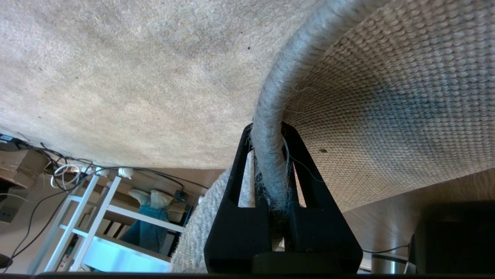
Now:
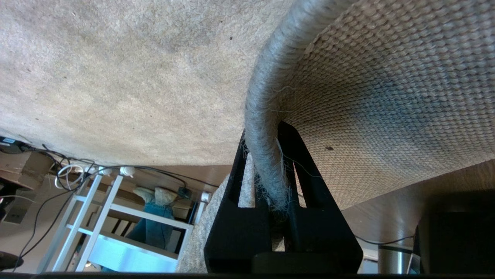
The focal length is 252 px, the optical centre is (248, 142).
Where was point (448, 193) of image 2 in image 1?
[443, 203]
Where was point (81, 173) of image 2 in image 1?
[77, 173]
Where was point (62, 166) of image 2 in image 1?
[58, 165]
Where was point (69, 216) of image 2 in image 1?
[63, 216]
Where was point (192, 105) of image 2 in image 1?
[202, 109]
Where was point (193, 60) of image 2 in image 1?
[209, 67]
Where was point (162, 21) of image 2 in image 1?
[183, 29]
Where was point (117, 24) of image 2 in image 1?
[138, 30]
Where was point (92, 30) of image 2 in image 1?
[112, 34]
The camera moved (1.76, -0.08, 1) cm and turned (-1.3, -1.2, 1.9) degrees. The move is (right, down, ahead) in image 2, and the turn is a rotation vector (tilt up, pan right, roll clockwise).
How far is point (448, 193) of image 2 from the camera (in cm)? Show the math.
Match in image 1: (443, 203)
Lens distortion: small
With the camera's turn undone = (443, 203) rotated by (1.3, 1.2, -1.9) degrees = (452, 191)
Parallax in x = 452 - 448 = 4 px, too small to triangulate
Depth by eye ≈ 45.6 cm
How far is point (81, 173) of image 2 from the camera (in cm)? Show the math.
Match in image 1: (77, 173)
Lens distortion: small
With the camera's turn undone = (77, 173) rotated by (1.3, 1.2, -1.9) degrees = (86, 172)
Parallax in x = 86 - 81 = 5 px, too small to triangulate
Depth by eye ≈ 123.1 cm
